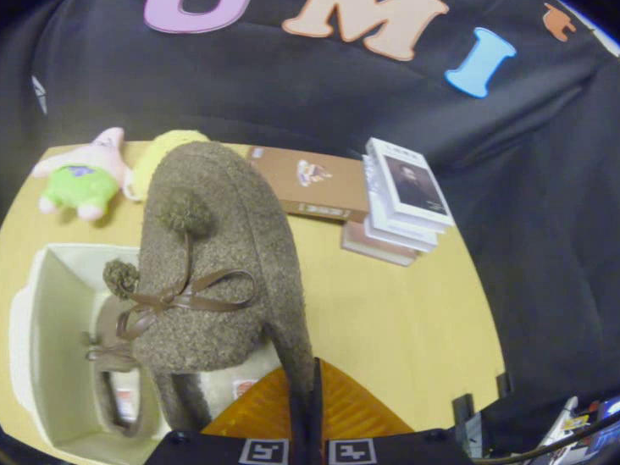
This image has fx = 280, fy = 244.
nearer of the yellow wooden table at [390, 323] and the flat brown cardboard box at [310, 179]	the yellow wooden table
distant one of the spot at [424, 305], the spot at [302, 110]	the spot at [302, 110]
the flat brown cardboard box at [310, 179] → the yellow wooden table at [390, 323] length	0.362 meters
the spot at [152, 104]-the spot at [445, 129] closer to camera	the spot at [152, 104]
line length the spot at [445, 129] to the spot at [302, 110]	0.478 meters
depth of the spot at [453, 386]	0.422 meters
depth to the spot at [434, 227]	0.561 meters
depth to the spot at [83, 274]	0.273 meters
